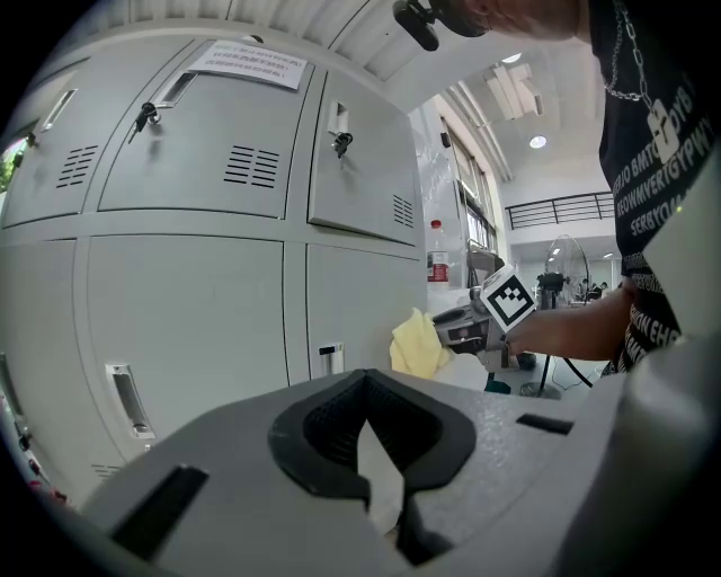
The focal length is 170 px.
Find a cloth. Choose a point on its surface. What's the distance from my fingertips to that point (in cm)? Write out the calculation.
Where the fingertips would meet: at (373, 365), depth ≈ 11.0 cm
Cloth: at (417, 352), depth ≈ 25.6 cm
Forward = object depth − fingertip depth = 25.6 − 11.0 = 14.6 cm
Right of the fingertips ≈ 8.1 cm
Down from the fingertips ≈ 5.1 cm
Distance = √(forward² + right² + down²) = √(14.6² + 8.1² + 5.1²) = 17.5 cm
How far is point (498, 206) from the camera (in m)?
3.99
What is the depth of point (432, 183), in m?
0.59
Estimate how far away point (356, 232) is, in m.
0.28
